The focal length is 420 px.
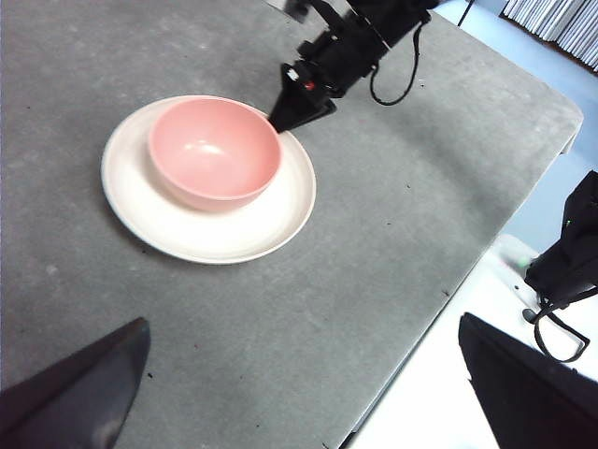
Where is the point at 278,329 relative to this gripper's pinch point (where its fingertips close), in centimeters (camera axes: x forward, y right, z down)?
(28.2, -2.7, 7.0)

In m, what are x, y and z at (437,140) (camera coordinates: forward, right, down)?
(0.654, 0.202, -0.130)

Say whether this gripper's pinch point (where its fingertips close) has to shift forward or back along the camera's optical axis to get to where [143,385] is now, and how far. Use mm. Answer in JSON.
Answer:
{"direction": "forward", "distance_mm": 225}

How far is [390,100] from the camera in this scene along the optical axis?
0.688m

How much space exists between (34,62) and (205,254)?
36.0 centimetres

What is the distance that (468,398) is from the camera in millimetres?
413

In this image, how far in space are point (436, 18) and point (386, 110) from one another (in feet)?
1.294

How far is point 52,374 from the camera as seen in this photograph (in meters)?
0.090

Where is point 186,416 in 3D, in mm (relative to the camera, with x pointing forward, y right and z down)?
(343, -96, 154)

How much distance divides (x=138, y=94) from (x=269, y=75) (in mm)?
196

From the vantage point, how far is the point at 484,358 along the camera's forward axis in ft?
0.344

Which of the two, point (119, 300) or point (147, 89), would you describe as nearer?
point (119, 300)

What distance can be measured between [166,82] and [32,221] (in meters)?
0.263

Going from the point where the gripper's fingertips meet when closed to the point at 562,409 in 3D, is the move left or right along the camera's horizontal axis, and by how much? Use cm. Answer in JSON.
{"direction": "right", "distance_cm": 4.7}

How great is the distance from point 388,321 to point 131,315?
250 mm

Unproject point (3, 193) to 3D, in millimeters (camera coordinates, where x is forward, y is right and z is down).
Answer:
(420, -299, -32)

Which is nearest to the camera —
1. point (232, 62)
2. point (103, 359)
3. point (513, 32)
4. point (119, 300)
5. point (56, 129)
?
point (103, 359)

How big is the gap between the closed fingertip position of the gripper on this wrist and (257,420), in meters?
0.270

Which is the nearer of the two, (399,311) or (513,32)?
(399,311)

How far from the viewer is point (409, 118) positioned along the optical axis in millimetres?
672

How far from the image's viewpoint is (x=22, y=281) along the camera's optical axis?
0.373 metres

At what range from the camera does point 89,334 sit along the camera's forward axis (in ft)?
1.184

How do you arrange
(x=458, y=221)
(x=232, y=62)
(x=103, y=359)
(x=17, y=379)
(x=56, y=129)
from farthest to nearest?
(x=232, y=62)
(x=458, y=221)
(x=56, y=129)
(x=17, y=379)
(x=103, y=359)

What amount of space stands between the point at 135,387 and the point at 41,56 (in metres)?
0.585

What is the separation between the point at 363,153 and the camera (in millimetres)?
592

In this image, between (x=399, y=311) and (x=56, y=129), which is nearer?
(x=399, y=311)

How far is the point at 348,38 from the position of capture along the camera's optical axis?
444 mm
